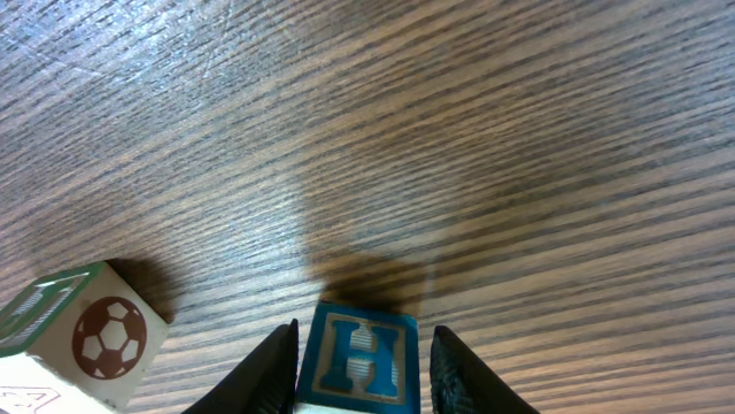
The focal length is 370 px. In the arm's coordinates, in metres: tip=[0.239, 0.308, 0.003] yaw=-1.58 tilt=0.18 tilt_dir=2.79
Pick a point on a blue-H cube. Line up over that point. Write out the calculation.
Blue-H cube: at (358, 377)
Going straight down, the gripper lands at: (362, 343)
Offset right in the picture ≈ 0.000 m
Offset up in the picture ≈ 0.003 m
Picture right, in the arm's axes = (cos(yaw), sin(yaw)) = (cos(-1.58), sin(-1.58)) = (-0.009, -1.000)
Picture up, in the arm's axes = (-sin(yaw), cos(yaw)) = (1.000, -0.009)
Move = offset right × picture right + offset up × picture up = 0.000 × (-0.009, -1.000) + 0.003 × (1.000, -0.009) = (0.003, 0.000) m
Goal = tip + move = (0.239, 0.308) + (0.003, 0.000) = (0.242, 0.308) m
Length of the move = √(0.003² + 0.000²) = 0.003 m
Lined up before moving (within 0.02 m)? 0.003 < 0.02, so yes
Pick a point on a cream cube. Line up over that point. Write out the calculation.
Cream cube: at (83, 332)
Going straight down, the gripper lands at: (362, 343)
Offset right in the picture ≈ -0.071 m
Offset up in the picture ≈ 0.003 m
Picture right, in the arm's axes = (cos(yaw), sin(yaw)) = (cos(-1.58), sin(-1.58)) = (-0.009, -1.000)
Picture up, in the arm's axes = (-sin(yaw), cos(yaw)) = (1.000, -0.009)
Move = offset right × picture right + offset up × picture up = -0.071 × (-0.009, -1.000) + 0.003 × (1.000, -0.009) = (0.004, 0.071) m
Goal = tip + move = (0.239, 0.308) + (0.004, 0.071) = (0.243, 0.379) m
Length of the move = √(0.004² + 0.071²) = 0.071 m
Lined up before moving (within 0.02 m)? 0.071 ≥ 0.02, so no
